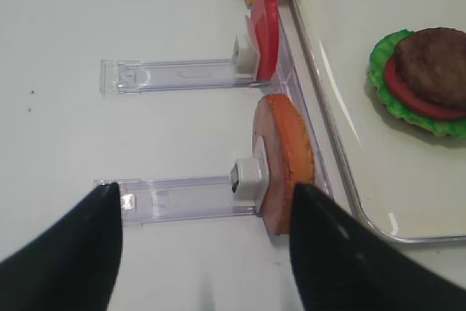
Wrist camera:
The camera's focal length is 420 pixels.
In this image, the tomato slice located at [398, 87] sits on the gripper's right.
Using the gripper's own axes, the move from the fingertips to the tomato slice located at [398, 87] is 17.2 cm right, 5.1 cm down and 24.2 cm forward.
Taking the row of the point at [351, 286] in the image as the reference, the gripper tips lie above it.
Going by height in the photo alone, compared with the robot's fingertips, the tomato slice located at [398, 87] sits higher.
